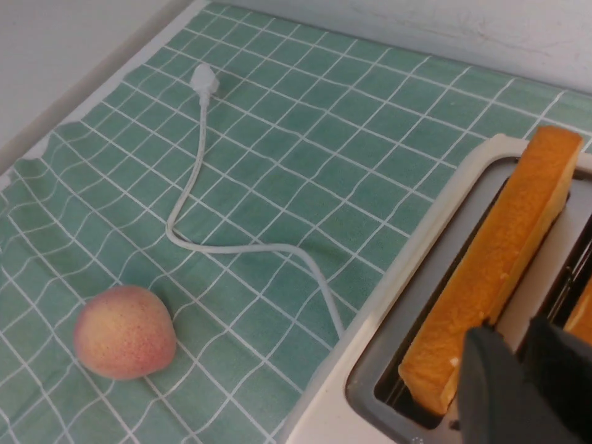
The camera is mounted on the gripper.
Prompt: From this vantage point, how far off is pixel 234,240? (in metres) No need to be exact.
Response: roughly 0.54 m

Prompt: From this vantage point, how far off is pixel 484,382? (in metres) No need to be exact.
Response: roughly 0.09 m

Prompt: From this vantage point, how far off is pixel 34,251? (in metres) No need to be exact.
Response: roughly 0.62 m

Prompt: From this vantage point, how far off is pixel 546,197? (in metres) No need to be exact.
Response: roughly 0.21 m

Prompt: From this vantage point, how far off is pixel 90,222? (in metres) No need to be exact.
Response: roughly 0.63 m

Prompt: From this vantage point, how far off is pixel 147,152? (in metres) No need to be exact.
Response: roughly 0.68 m

